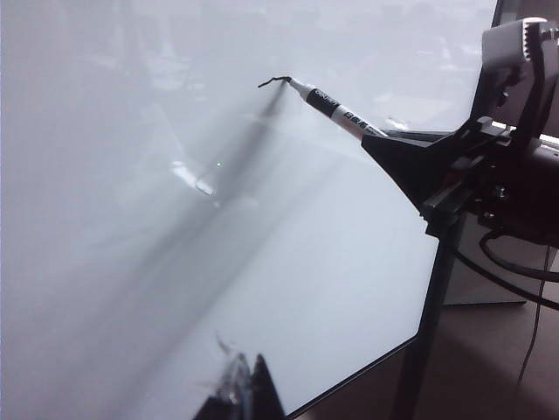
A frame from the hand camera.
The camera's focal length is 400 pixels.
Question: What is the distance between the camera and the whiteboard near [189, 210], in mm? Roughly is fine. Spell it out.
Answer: Three hundred thirty-four millimetres.

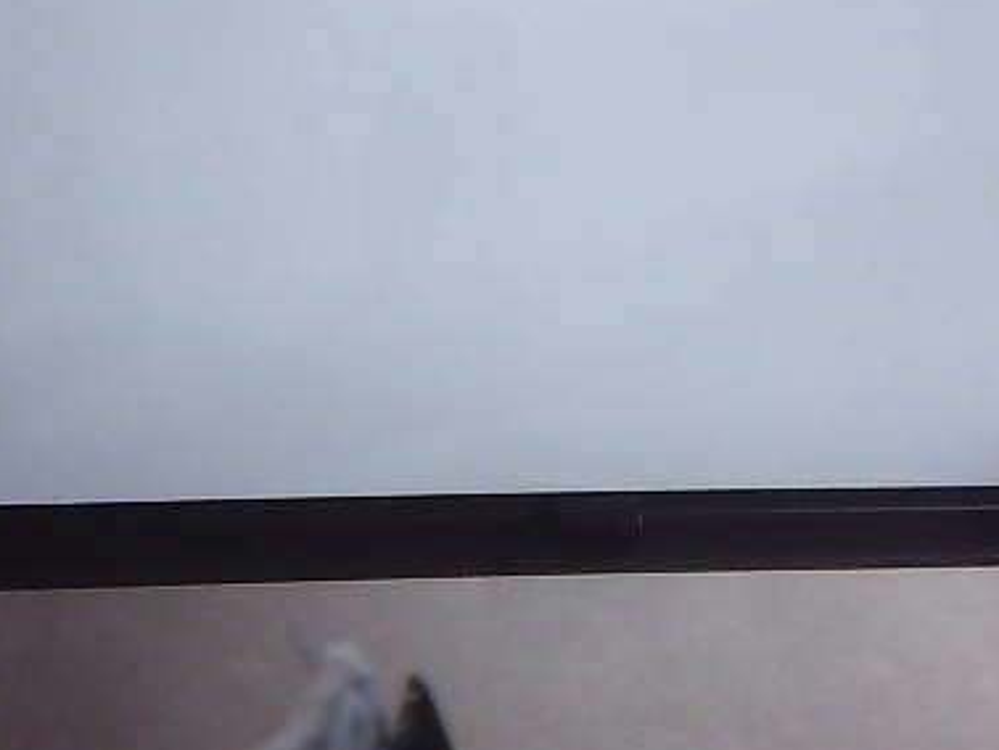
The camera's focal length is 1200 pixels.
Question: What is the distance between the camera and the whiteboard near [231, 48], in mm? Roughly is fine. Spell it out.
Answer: Three hundred eighty-five millimetres.

